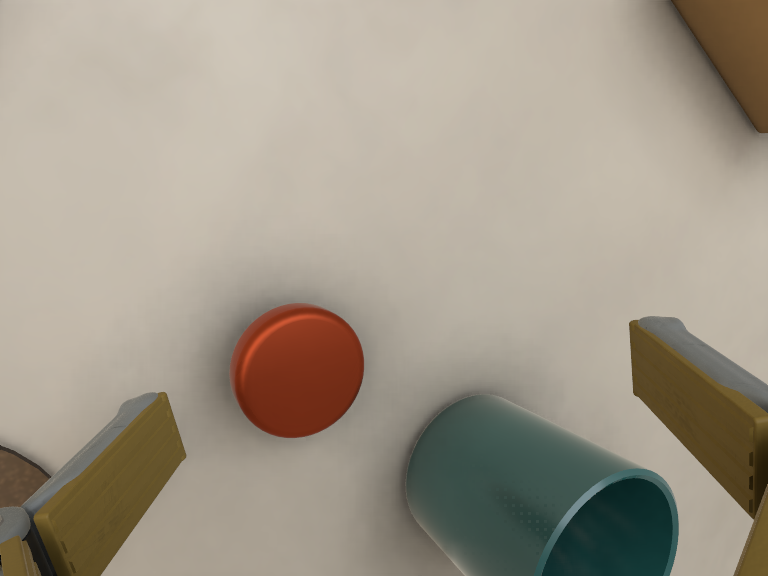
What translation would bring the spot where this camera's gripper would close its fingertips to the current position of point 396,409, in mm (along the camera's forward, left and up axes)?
(98, -3, -28)

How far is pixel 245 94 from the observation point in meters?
0.209

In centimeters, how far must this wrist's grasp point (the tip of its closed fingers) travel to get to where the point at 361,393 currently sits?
9.0

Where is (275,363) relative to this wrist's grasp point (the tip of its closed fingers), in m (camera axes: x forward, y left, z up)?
(0.027, 0.043, 0.005)

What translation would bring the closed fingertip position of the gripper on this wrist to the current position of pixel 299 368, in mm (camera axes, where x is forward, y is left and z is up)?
(32, 35, 2)

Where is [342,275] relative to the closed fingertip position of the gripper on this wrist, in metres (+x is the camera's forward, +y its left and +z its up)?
(0.072, 0.022, 0.038)

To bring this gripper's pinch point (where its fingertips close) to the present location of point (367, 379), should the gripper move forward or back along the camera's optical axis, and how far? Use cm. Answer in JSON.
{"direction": "forward", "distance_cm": 8.8}

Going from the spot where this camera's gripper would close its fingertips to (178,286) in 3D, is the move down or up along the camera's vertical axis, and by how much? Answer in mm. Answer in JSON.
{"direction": "up", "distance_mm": 33}

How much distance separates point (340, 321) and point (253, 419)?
0.048 metres

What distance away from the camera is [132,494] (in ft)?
0.479

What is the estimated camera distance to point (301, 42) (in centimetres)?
21.6

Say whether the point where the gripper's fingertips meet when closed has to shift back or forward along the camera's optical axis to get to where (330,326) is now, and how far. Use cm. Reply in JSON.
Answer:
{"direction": "forward", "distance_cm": 3.5}

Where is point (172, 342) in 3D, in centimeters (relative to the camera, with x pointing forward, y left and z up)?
(21.2, 8.4, -2.2)

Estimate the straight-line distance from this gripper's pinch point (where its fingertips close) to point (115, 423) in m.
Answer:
0.082

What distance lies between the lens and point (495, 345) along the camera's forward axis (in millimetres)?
292

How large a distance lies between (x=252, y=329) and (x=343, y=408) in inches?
1.91

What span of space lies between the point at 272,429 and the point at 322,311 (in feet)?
0.157

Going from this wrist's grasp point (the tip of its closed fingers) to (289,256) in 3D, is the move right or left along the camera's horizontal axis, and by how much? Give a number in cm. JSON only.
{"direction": "left", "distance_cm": 4.4}

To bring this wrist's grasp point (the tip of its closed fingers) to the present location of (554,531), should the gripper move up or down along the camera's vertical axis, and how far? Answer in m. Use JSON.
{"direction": "down", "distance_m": 0.055}

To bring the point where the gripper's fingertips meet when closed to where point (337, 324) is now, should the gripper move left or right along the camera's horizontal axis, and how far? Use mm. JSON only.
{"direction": "left", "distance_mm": 22}
